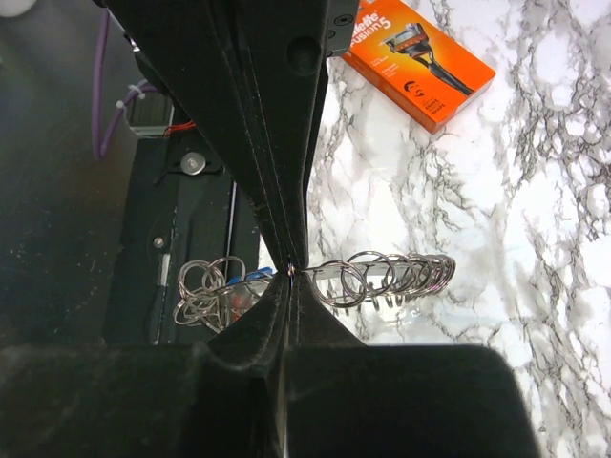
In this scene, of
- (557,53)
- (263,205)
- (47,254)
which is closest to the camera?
(263,205)

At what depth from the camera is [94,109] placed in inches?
18.92

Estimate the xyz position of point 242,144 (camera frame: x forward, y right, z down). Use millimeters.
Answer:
(100, -18, -23)

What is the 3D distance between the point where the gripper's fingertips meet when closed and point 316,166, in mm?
305

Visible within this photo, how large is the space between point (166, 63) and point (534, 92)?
1.617 feet

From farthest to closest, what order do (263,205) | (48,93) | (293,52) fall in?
(48,93) > (263,205) > (293,52)

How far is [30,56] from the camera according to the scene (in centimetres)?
52.6

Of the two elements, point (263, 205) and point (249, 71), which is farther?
point (263, 205)

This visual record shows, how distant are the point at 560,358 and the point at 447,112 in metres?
0.278

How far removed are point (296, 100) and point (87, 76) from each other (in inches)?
21.26

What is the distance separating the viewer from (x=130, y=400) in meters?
0.031

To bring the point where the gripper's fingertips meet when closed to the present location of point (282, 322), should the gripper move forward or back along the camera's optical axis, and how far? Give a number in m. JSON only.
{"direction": "back", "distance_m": 0.055}

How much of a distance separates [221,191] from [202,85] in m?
0.360

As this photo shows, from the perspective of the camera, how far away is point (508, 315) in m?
0.372

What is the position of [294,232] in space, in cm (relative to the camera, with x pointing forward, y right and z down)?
(12.6, -0.5, 0.0)

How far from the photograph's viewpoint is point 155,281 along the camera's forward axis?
40.9cm

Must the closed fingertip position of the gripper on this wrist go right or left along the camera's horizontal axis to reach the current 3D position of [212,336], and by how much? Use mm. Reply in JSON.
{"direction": "left", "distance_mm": 94}

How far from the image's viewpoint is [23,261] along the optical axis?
16.87 inches

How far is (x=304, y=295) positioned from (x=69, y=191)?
45.2 cm

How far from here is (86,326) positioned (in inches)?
15.74

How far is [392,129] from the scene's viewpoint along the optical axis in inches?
17.57

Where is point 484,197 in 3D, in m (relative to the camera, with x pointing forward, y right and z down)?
(0.411, 0.195, -0.038)

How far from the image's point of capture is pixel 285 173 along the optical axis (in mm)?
109

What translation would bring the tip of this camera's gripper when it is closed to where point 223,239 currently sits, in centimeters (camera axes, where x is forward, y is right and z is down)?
(27.1, -8.8, -1.0)

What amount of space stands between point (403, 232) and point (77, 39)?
526 millimetres

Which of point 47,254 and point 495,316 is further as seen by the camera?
point 47,254

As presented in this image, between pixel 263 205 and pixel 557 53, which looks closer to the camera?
pixel 263 205
